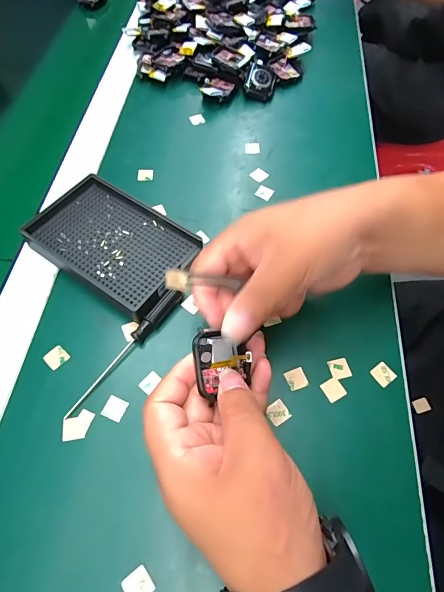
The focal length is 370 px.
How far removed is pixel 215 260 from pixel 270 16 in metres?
0.439

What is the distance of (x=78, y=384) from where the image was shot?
0.929 feet

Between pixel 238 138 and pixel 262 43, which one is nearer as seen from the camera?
pixel 238 138

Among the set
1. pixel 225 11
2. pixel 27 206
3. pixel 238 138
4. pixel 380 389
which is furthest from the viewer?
pixel 27 206

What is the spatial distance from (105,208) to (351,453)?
0.294 metres

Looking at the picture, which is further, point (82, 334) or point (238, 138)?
point (238, 138)

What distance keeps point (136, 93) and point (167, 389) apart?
1.286ft

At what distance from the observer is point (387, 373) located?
0.291 meters

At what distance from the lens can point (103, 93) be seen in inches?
22.36

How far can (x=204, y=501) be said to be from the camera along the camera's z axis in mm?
184

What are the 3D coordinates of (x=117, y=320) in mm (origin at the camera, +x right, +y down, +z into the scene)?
(-87, 20, 309)

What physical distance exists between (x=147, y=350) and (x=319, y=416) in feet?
0.464

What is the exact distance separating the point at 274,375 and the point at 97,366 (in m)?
0.139

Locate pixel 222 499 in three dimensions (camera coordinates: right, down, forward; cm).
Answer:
(0.0, 9.9, 18.1)

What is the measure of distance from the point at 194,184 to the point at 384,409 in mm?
274

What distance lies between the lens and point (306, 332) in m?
0.307

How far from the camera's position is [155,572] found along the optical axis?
228mm

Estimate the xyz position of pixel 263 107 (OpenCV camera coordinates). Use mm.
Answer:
(50, -231, 454)

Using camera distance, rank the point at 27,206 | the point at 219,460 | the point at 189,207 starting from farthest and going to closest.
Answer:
the point at 27,206 → the point at 189,207 → the point at 219,460

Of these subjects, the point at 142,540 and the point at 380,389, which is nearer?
the point at 142,540

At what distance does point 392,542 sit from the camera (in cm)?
23.0

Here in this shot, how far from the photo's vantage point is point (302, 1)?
540 millimetres

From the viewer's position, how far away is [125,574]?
22.7cm
